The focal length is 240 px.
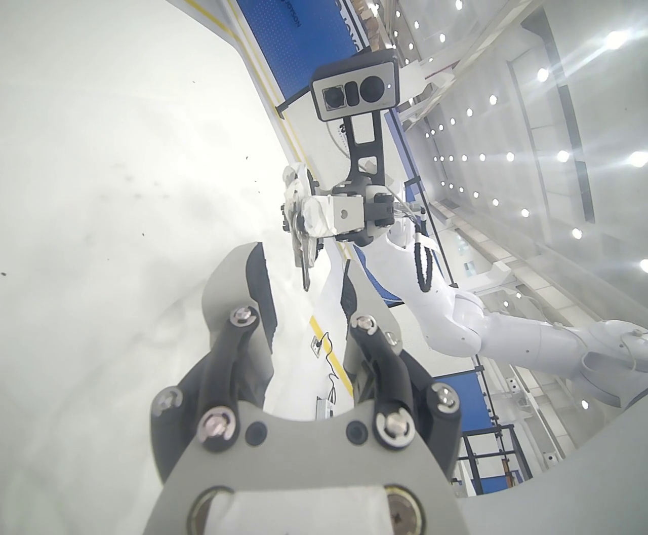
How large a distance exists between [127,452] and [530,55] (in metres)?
5.77

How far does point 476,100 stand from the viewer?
4998 mm

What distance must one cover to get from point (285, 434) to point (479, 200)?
8.06 m

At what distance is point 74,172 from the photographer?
0.566 ft

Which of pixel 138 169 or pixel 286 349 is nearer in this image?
pixel 138 169

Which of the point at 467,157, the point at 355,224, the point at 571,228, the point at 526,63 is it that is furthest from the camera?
the point at 467,157

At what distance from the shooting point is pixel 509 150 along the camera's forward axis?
471.7 cm

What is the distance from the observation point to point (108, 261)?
0.18 m

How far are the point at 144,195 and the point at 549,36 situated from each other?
205.70 inches

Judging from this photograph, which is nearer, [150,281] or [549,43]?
[150,281]

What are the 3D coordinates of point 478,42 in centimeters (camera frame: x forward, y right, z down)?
(392.1, 290.7, -400.1)

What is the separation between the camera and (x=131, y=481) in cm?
15.1

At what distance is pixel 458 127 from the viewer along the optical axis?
5997 mm

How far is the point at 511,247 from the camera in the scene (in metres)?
5.87

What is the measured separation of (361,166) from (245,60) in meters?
3.09

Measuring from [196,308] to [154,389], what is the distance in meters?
0.08

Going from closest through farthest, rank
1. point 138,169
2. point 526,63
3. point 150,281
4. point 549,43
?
point 150,281, point 138,169, point 549,43, point 526,63

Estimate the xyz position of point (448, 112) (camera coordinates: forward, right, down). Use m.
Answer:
(6.163, 3.527, -4.081)

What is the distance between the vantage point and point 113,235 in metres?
0.19

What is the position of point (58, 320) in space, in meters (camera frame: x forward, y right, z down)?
(0.142, -0.161, 0.034)

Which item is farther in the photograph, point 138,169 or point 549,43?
point 549,43

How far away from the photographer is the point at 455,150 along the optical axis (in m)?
6.48

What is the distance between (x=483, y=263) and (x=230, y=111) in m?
7.78
